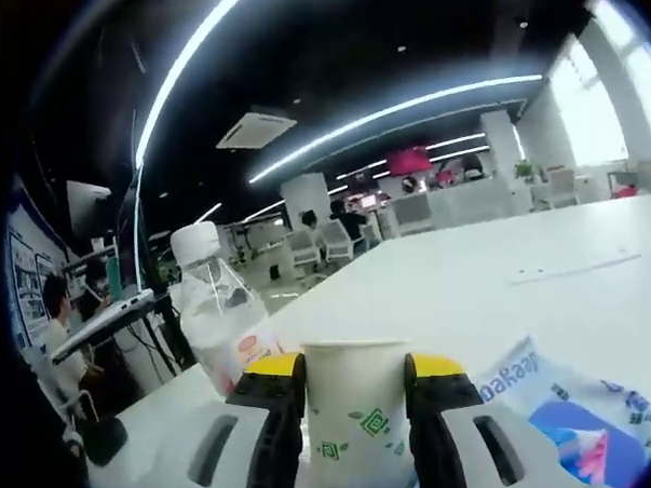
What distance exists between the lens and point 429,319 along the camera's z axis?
0.27 m

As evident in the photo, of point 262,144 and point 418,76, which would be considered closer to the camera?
point 418,76

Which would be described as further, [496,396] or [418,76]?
[418,76]

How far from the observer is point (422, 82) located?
270.9 cm

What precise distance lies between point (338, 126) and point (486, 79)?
2.89 m

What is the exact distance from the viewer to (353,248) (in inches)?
120.09

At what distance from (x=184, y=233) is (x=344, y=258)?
296.5cm

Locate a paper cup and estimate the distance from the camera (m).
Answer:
(355,411), 0.080 m

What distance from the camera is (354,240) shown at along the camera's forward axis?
3.06 metres

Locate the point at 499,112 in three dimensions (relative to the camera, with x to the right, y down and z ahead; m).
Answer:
(4.072, -3.318, 3.692)

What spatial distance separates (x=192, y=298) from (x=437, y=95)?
427.4 centimetres

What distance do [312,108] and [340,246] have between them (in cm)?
215.5

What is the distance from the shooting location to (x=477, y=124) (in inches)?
160.41

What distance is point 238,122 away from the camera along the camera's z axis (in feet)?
8.84

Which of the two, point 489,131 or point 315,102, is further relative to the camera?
point 489,131

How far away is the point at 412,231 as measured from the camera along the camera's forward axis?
7.119ft

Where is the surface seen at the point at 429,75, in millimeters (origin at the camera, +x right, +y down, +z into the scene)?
(1444, -2584, 2492)

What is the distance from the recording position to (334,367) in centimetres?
9.0
